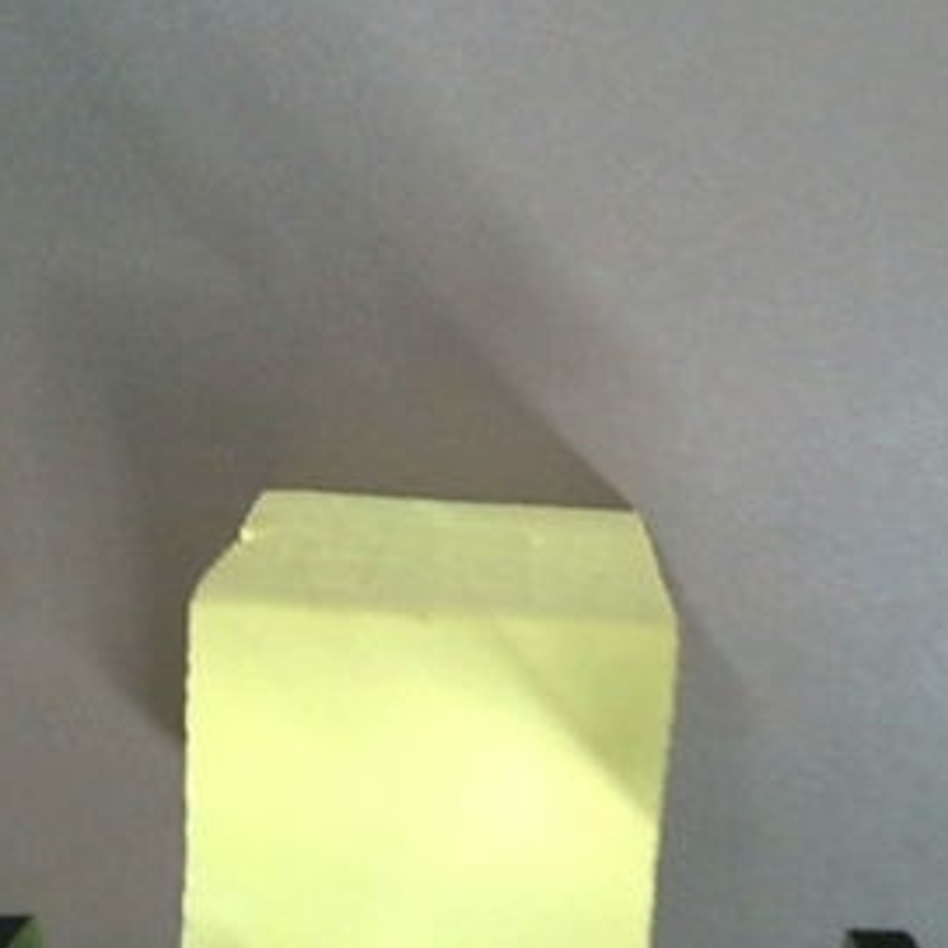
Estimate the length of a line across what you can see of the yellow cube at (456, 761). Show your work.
Physical size ≈ 6.2 cm
Edge pixels: (187, 745), (665, 775)
Size in the image = √((665 - 187)² + (775 - 745)²) = 479 px
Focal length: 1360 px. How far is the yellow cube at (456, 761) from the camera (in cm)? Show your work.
Distance = focal length · physical size / size in the image = 1360 · 6.2 / 479 = 17.6 cm
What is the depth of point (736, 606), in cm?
23.2
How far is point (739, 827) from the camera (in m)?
0.24
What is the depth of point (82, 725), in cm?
23.7
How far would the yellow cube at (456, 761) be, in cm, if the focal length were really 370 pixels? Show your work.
Distance = focal length · physical size / size in the image = 370 · 6.2 / 479 = 4.8 cm
